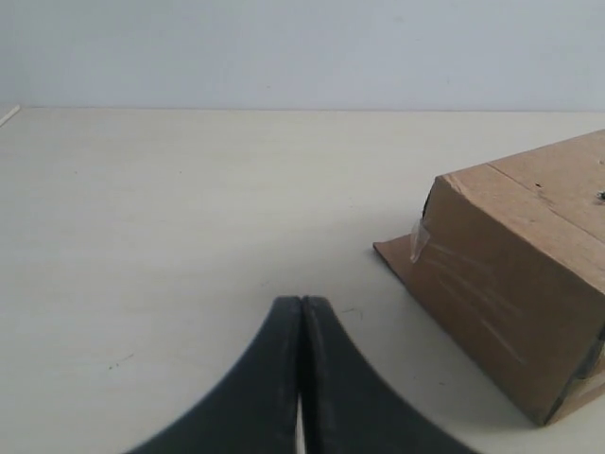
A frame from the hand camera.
What is the depth value of the box at x=529, y=283 (centimetres)? Leave out the unit.
25.2
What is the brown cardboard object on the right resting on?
The pale tabletop.
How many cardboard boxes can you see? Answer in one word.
One
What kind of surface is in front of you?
It is a plain, pale, smooth flat surface, like a tabletop.
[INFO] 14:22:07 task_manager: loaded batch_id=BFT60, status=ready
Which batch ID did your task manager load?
The batch ID loaded was BFT60.
From where this photo was taken, how far away is pixel x=528, y=336 (centimetres)? Leave out the unit.
26.0
For this image, determine the depth of pixel x=482, y=392. Give it in centimetres. Leave out the unit.
28.9
